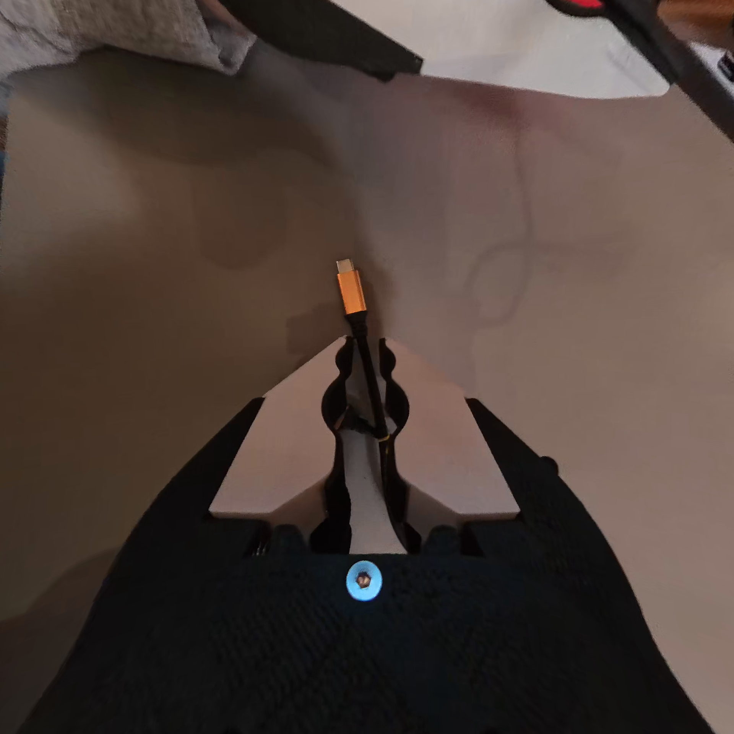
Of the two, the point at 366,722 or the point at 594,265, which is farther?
the point at 594,265

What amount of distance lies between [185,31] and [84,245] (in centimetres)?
9.8

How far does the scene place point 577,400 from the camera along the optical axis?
17.1 centimetres

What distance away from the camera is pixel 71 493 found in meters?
0.138

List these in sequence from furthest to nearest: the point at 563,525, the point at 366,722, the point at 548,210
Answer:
the point at 548,210, the point at 563,525, the point at 366,722

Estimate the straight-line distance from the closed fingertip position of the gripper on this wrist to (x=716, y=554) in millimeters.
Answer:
242

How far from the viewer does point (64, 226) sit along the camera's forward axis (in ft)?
0.452

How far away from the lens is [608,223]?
17.3 cm

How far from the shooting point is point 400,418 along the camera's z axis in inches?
4.01

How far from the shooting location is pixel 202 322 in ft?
0.478

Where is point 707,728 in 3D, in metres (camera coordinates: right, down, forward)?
(0.044, 0.047, 0.040)

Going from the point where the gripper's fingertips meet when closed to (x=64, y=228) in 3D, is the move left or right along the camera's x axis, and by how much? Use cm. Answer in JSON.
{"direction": "left", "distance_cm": 13.5}

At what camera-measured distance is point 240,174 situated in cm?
14.8

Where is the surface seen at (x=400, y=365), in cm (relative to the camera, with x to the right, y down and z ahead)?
(1.2, 0.0, 11.2)

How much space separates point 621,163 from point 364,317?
17.4 cm

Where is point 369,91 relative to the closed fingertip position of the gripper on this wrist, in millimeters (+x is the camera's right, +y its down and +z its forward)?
(1, -126, 2)

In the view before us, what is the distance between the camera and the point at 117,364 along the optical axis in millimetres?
141

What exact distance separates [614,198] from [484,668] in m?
0.227

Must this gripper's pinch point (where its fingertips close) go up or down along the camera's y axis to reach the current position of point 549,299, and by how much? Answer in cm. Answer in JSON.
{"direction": "up", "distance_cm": 2.4}

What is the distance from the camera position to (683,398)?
0.588 ft

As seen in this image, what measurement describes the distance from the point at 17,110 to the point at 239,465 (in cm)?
19.3

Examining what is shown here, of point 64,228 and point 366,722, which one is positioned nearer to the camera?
point 366,722

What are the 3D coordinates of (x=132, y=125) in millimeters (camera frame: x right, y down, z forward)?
(-108, -111, 141)

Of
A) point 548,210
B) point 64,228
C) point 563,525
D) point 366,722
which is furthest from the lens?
point 548,210

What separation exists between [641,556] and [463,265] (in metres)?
0.193

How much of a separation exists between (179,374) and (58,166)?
10.5 cm

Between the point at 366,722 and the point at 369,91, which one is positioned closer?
the point at 366,722
